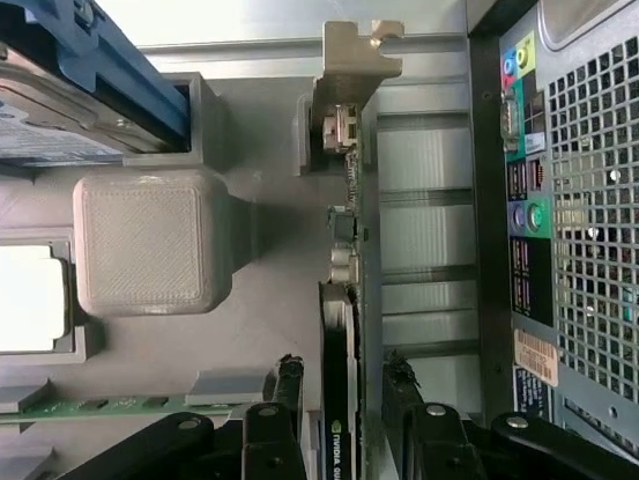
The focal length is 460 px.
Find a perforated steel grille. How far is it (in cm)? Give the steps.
Pixel: (623, 108)
Opposite edges: (621, 45), (621, 394)
Size in the image = 394 - 45 = 349 px
True size ≈ 11.0 cm
Depth = focal length * true size / size in the image = 460 * 11.0 / 349 = 14.5 cm
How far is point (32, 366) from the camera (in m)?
0.224
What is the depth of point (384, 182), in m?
0.236
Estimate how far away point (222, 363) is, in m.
0.230
